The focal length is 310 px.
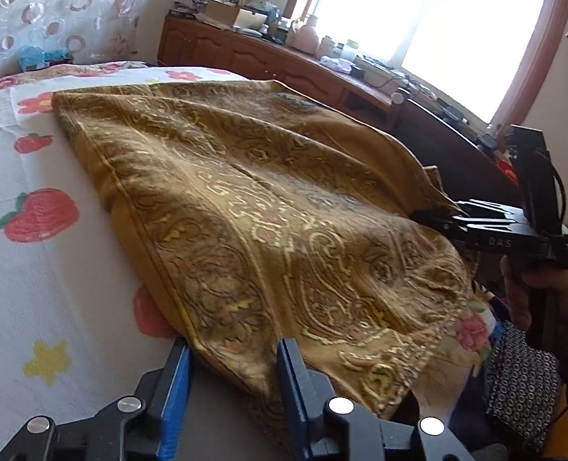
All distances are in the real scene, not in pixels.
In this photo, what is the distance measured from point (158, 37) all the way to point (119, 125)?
2068 mm

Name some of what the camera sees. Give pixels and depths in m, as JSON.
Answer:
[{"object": "golden patterned cloth", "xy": [267, 216], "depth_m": 0.169}]

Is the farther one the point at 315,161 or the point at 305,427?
the point at 315,161

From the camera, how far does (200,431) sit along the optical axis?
9.4cm

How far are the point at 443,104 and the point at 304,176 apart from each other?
1338 mm

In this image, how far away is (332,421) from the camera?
7.0cm

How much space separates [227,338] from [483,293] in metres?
0.754

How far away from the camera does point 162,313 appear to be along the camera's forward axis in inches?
4.88

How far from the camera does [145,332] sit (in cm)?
11.4

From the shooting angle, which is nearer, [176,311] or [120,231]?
[176,311]

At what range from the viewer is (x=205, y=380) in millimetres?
110

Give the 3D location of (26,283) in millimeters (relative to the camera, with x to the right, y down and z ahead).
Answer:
(-114, 20, 102)

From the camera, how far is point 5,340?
80 mm

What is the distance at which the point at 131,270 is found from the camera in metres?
0.133

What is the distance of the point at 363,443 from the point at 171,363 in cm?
6.5

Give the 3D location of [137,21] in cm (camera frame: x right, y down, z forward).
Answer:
(-84.8, -139.3, 149.1)

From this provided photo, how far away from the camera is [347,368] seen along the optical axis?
120 mm
